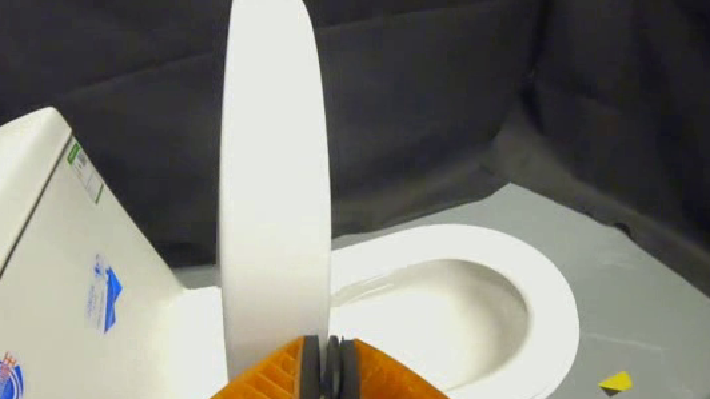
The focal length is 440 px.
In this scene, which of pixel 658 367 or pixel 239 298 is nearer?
pixel 239 298

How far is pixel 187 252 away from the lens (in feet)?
3.433

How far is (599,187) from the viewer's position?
3.762ft

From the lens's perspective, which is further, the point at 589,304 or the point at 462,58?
the point at 462,58

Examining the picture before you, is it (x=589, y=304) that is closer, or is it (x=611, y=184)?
(x=589, y=304)

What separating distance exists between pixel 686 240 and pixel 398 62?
0.947m

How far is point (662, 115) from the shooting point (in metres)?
0.868

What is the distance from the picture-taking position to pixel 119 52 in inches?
26.42

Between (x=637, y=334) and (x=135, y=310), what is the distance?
36.95 inches

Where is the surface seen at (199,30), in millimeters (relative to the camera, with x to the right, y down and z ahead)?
(-282, -351, 705)

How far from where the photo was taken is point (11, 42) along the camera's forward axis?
561mm

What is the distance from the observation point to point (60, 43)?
24.01 inches

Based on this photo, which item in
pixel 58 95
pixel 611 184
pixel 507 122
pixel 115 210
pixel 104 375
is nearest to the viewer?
pixel 104 375

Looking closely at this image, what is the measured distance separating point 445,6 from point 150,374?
3.062 ft

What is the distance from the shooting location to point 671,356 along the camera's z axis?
0.691m

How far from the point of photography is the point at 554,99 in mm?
1119

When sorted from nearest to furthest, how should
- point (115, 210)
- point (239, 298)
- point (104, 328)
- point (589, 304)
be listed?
point (239, 298) → point (104, 328) → point (115, 210) → point (589, 304)

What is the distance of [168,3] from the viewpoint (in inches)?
25.54

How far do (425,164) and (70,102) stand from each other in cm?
87.9

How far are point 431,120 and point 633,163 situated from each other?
0.580 meters

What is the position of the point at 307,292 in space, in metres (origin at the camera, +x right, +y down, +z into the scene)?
(-0.015, 0.036, 0.143)

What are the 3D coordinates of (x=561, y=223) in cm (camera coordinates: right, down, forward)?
(54.4, 8.1, 106.6)

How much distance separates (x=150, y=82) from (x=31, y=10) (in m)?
0.292
